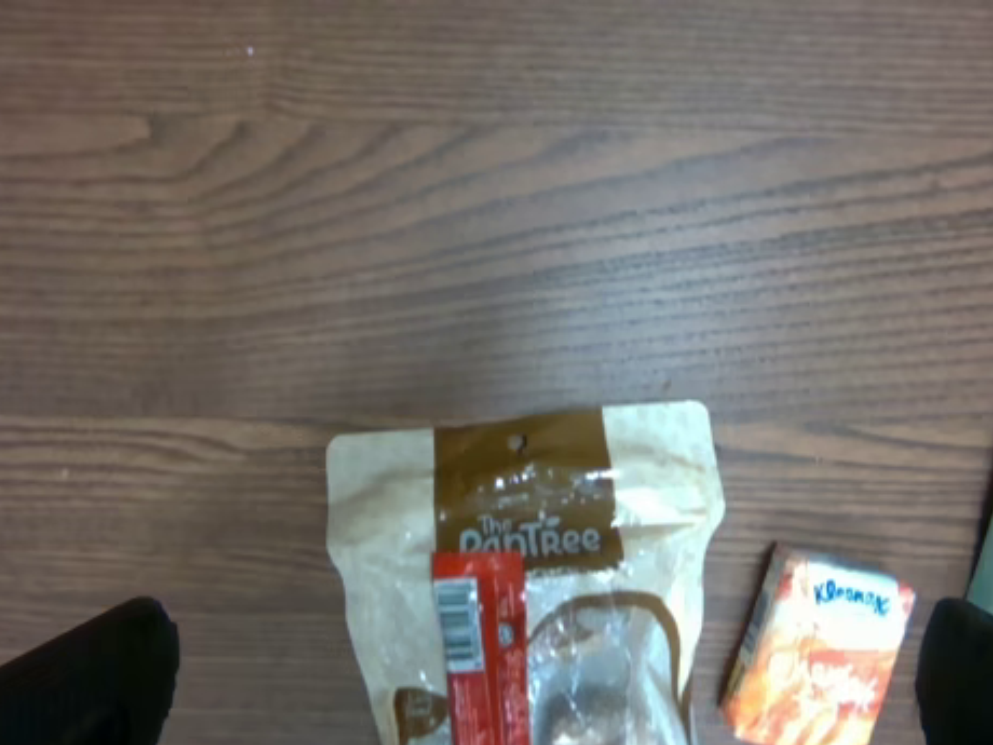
**Question:** Suppose the robot picks up the red packet located at (478, 579), then the orange kleenex pack. Which way does its hand move between the picks, right or left?
**Answer:** right

**Question:** If crop_x is updated from the red packet located at (478, 579)'s center x to the orange kleenex pack's center x, does the crop move toward the right or left?
**Answer:** right

